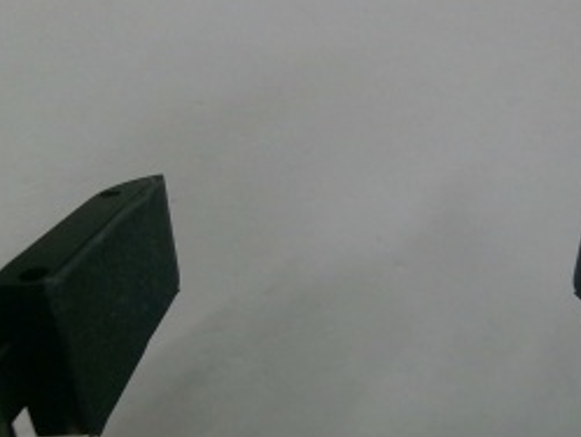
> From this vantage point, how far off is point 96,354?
I'd say 7.5 cm.
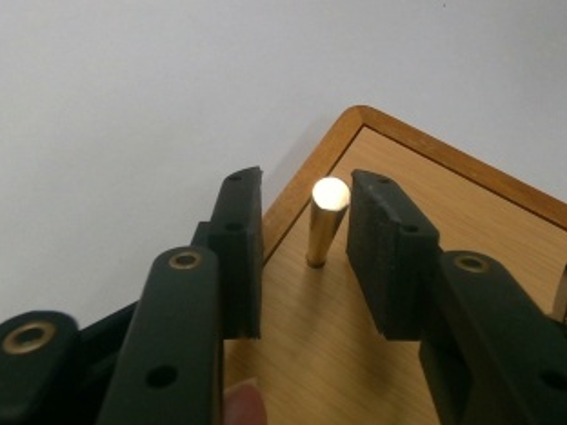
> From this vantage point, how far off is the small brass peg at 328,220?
I'd say 7.8 cm.
